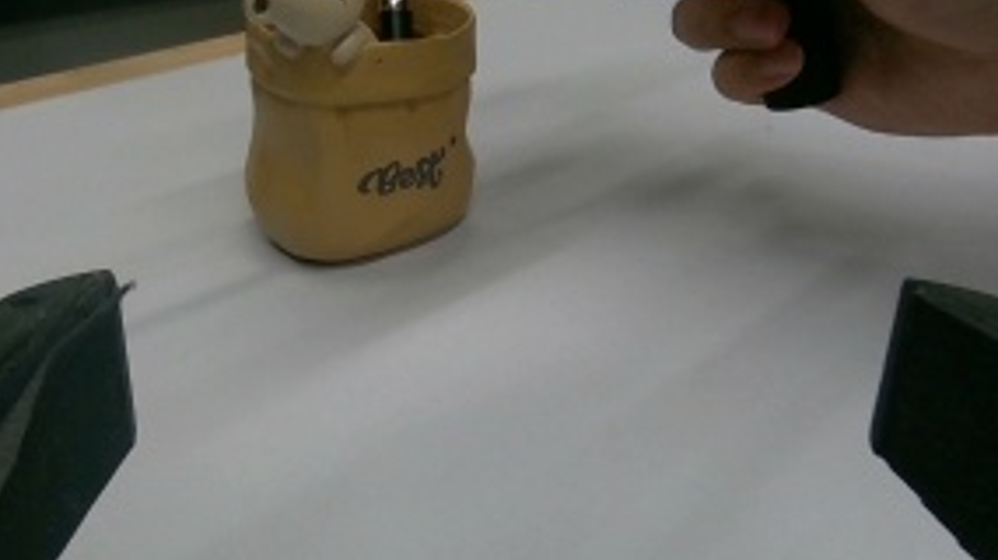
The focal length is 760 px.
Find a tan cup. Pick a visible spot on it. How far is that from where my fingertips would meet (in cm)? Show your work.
Where the fingertips would meet: at (489, 314), depth ≈ 11.4 cm
Tan cup: at (358, 148), depth ≈ 24.3 cm
Ahead = object depth - fingertip depth = 24.3 - 11.4 = 12.9 cm
Right of the fingertips ≈ -3.1 cm
Down from the fingertips ≈ -4.4 cm
Total distance = √(ahead² + right² + down²) = √(12.9² + (-3.1)² + (-4.4)²) = 14.0 cm
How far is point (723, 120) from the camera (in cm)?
37.6
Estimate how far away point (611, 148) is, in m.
0.35
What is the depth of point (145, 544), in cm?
17.2
